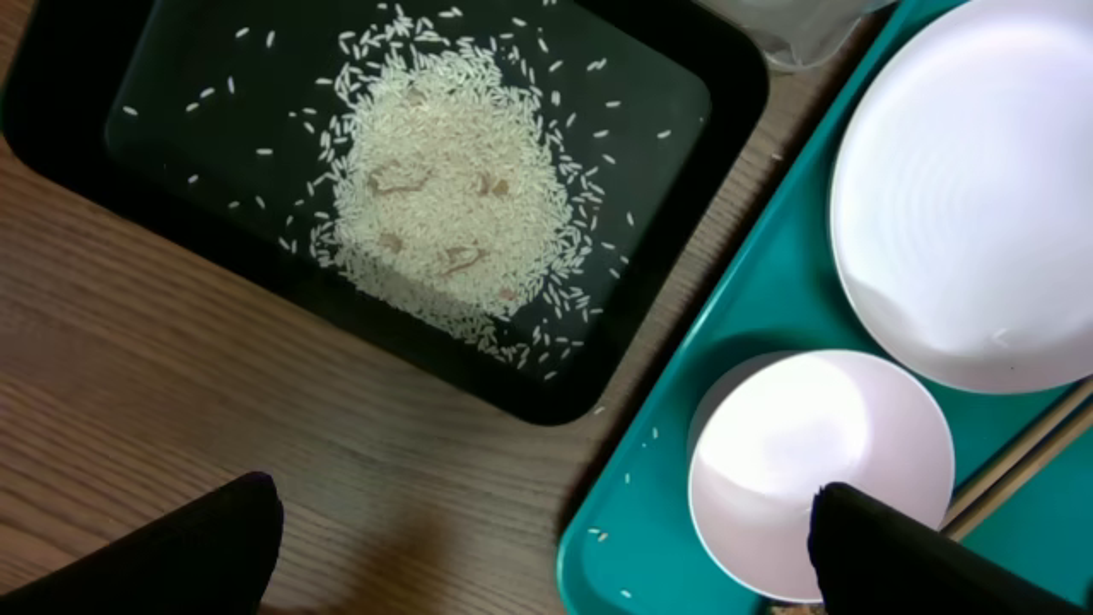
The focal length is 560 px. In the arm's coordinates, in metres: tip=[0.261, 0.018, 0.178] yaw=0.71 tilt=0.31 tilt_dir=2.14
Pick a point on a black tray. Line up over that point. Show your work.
Black tray: pixel (673, 111)
Spot straight below the gripper: (529, 323)
Error right in the image ≈ 0.067 m
Error up in the image ≈ 0.103 m
Image right, in the arm's axes = (cos(yaw), sin(yaw)) = (cos(0.71), sin(0.71)) = (0.758, 0.652)
Image up, in the arm's axes = (-sin(yaw), cos(yaw)) = (-0.652, 0.758)
Move = error right × image right + error up × image up = 0.067 × (0.758, 0.652) + 0.103 × (-0.652, 0.758) = (-0.016, 0.122) m
Goal = tip + move = (0.261, 0.018) + (-0.016, 0.122) = (0.245, 0.140) m
Length of the move = √((-0.016)² + 0.122²) = 0.123 m
Already lined up (within 0.02 m)? 0.123 ≥ 0.02, so no
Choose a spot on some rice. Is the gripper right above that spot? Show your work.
Rice: pixel (448, 204)
Spot straight below the gripper: (529, 323)
Error right in the image ≈ -0.038 m
Error up in the image ≈ 0.058 m
Image right, in the arm's axes = (cos(yaw), sin(yaw)) = (cos(0.71), sin(0.71)) = (0.758, 0.652)
Image up, in the arm's axes = (-sin(yaw), cos(yaw)) = (-0.652, 0.758)
Move = error right × image right + error up × image up = -0.038 × (0.758, 0.652) + 0.058 × (-0.652, 0.758) = (-0.067, 0.019) m
Goal = tip + move = (0.261, 0.018) + (-0.067, 0.019) = (0.194, 0.037) m
Length of the move = √((-0.067)² + 0.019²) = 0.070 m
Lined up (within 0.02 m)? 0.070 ≥ 0.02, so no
